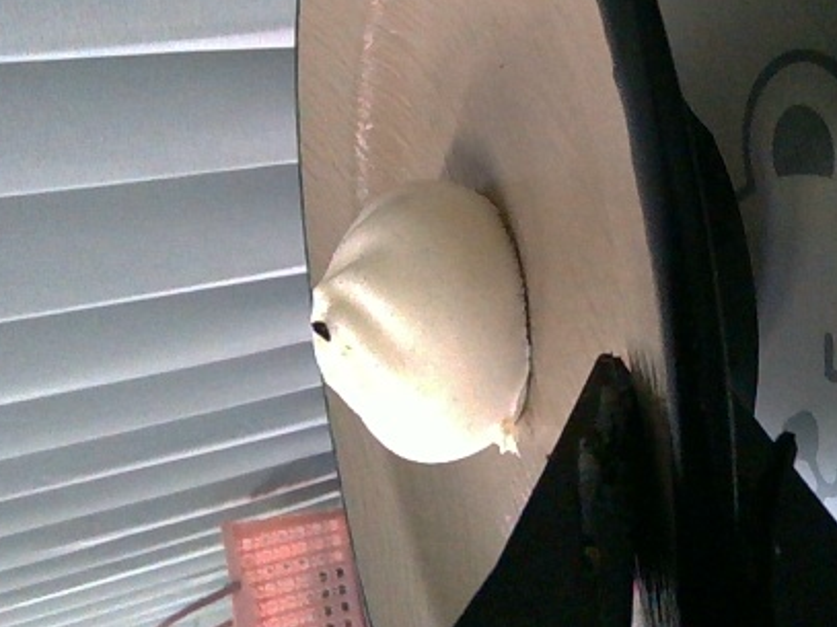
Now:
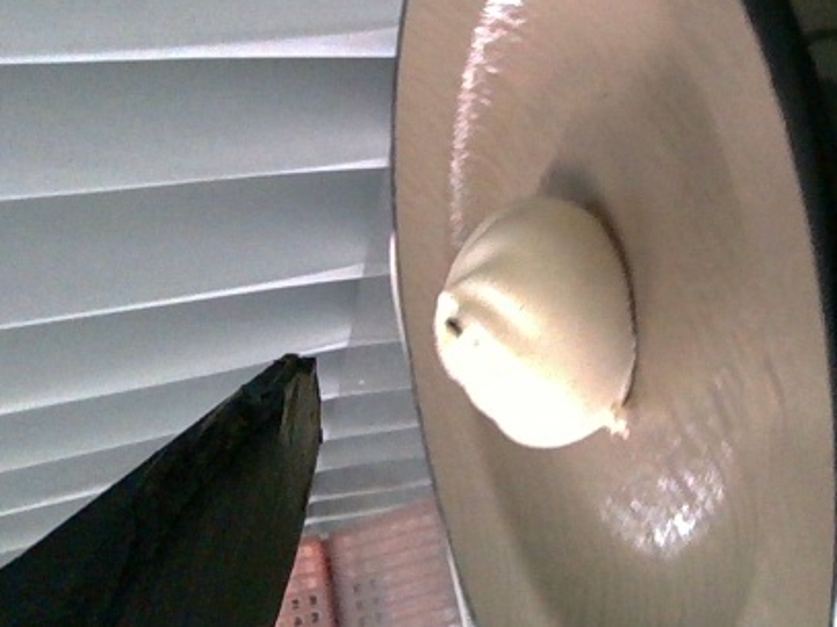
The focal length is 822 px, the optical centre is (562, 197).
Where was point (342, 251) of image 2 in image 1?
hidden
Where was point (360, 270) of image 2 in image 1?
hidden
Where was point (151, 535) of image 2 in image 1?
on the gripper
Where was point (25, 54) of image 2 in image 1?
[11, 53]
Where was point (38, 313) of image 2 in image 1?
[50, 304]
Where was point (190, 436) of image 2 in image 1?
on the gripper
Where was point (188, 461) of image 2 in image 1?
on the gripper
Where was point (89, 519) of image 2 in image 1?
on the gripper
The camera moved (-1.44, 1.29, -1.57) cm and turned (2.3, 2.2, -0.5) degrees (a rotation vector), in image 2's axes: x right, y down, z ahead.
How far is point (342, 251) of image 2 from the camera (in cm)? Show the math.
Same point in image 1: hidden, so can't triangulate
Estimated depth ≈ 65.6 cm
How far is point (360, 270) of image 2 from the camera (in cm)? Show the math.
Same point in image 1: hidden, so can't triangulate
Estimated depth ≈ 67.7 cm
